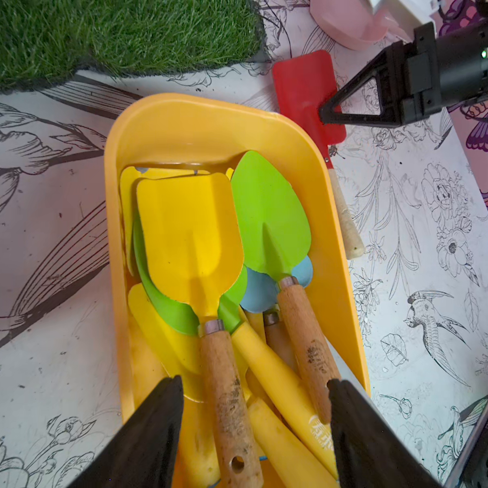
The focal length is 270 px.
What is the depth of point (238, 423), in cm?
15.1
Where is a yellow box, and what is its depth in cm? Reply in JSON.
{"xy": [171, 131], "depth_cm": 19.1}
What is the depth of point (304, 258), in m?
0.237
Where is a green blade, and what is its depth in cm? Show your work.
Position in the image: (275, 229)
Edges: (261, 156), (282, 277)
Apparent size = √((282 − 261)² + (277 − 156)²) = 123 px
Real size ≈ 10.1 cm
Distance = focal length × real size ÷ apparent size = 270 × 10.1 ÷ 123 = 22.2 cm
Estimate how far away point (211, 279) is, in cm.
19.8
